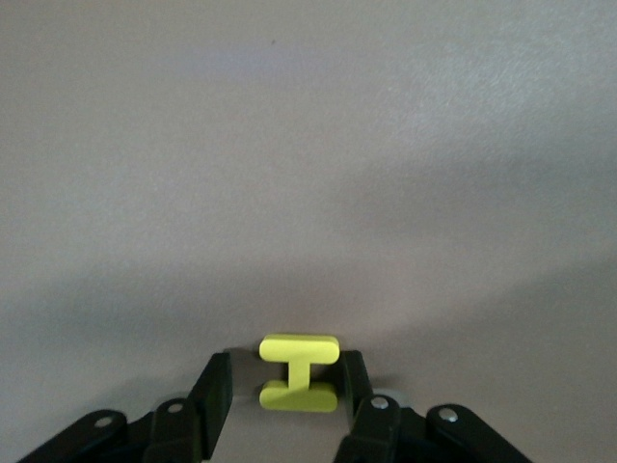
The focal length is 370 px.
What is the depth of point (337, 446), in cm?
15.6
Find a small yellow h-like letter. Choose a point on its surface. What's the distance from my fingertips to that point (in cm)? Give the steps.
Where the fingertips would meet: at (286, 369), depth ≈ 16.4 cm
Small yellow h-like letter: at (294, 394), depth ≈ 14.7 cm
Ahead = object depth − fingertip depth = 14.7 − 16.4 = -1.7 cm
Right of the fingertips ≈ 0.4 cm
Down from the fingertips ≈ 0.4 cm
Straight-line distance = √(ahead² + right² + down²) = √((-1.7)² + 0.4² + 0.4²) = 1.8 cm
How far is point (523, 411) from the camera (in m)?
0.150
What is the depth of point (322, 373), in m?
0.154
